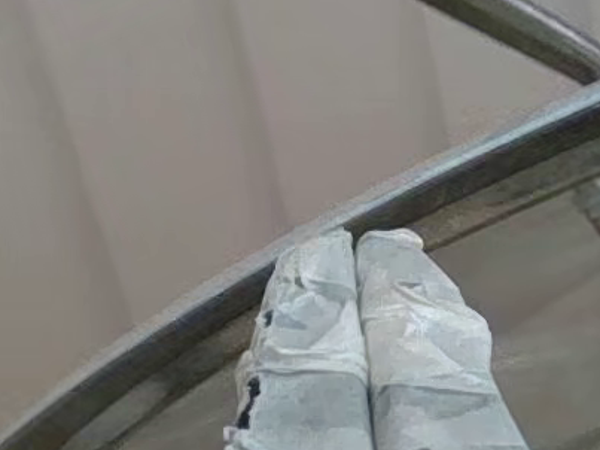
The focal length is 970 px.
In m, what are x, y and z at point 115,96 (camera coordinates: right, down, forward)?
(-0.070, -0.048, 0.371)

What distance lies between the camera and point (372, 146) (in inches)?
16.17

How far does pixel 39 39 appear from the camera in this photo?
0.357 m

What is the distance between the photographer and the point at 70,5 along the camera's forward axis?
0.357 metres

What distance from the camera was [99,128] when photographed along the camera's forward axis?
0.373 metres

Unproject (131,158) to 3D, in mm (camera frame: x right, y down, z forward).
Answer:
(-66, -25, 380)

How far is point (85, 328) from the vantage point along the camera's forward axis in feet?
1.289

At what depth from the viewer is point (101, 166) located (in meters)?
0.377

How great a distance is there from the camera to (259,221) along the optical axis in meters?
0.405

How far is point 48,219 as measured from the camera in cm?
37.6

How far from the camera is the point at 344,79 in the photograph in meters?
0.397
